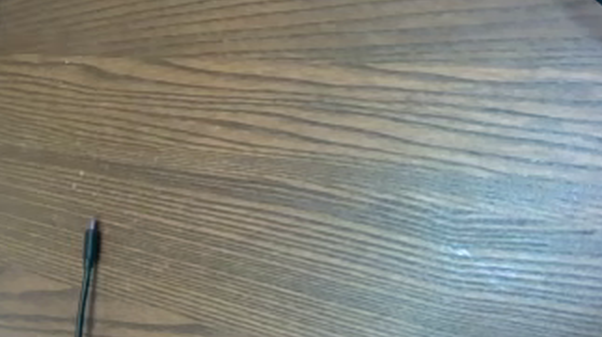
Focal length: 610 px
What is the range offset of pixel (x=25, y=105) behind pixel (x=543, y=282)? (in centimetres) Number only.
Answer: 14.8
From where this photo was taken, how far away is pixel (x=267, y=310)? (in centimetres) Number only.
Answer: 34.4
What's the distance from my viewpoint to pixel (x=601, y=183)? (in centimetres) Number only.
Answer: 29.4
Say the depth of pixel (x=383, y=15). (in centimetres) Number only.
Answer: 34.6
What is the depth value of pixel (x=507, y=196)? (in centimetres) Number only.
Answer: 30.8
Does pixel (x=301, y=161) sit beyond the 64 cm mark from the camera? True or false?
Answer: False
